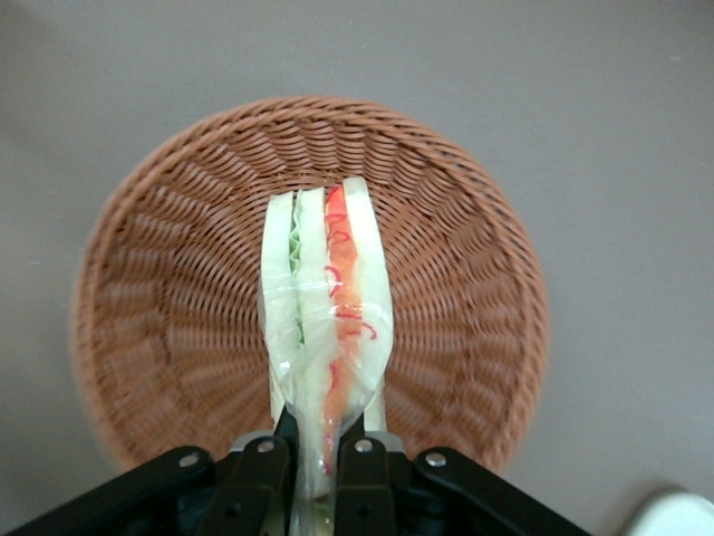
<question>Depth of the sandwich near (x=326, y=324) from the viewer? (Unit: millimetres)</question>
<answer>It's 146 mm away.</answer>
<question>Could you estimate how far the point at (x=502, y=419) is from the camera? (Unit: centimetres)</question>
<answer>Around 27.3 cm.</answer>
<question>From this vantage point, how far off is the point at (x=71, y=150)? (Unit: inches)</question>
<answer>Somewhere near 12.0 in.</answer>
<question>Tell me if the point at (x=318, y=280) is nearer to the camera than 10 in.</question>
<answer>Yes.</answer>
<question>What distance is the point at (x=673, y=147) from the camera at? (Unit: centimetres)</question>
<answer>Approximately 31.4 cm.</answer>
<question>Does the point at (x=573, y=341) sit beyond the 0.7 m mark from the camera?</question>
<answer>No.</answer>
